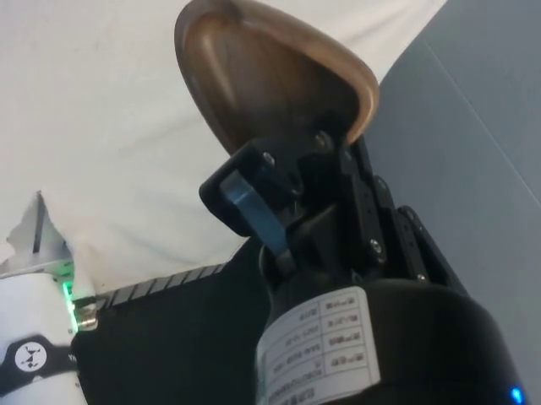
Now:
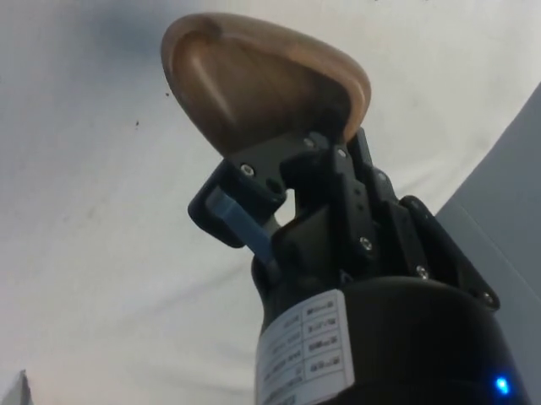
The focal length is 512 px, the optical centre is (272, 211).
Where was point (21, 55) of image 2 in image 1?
out of view
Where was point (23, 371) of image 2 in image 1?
[39, 193]
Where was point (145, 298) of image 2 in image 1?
[143, 128]
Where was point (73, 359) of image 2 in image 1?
[81, 182]
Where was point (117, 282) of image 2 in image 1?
[119, 113]
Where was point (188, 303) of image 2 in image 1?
[180, 134]
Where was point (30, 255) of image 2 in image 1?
[43, 85]
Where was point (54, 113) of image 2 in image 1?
out of view
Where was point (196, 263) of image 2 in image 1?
[187, 97]
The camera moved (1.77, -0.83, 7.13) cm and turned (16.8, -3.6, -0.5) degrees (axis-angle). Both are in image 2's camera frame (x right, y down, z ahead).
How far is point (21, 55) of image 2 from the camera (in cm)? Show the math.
Same point in image 1: out of view, so can't triangulate
Estimated depth ≈ 28.1 cm
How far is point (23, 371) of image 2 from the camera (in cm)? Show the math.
Same point in image 1: (39, 193)
Lens distortion: small
With the camera's turn undone = (39, 193) rotated by (-16.8, 3.6, 0.5) degrees = (70, 343)
Parallax in x = 70 - 23 = 47 px
Pixels from centre = 70 - 272 = -202 px
Depth = (focal length * move right - pixels from centre * move ahead) / parallax = (512 * 1.77 - (-202) * 7.13) / 47 = (906.24 - (-1440.26)) / 47 = 2346.5 / 47 = 49.9 cm
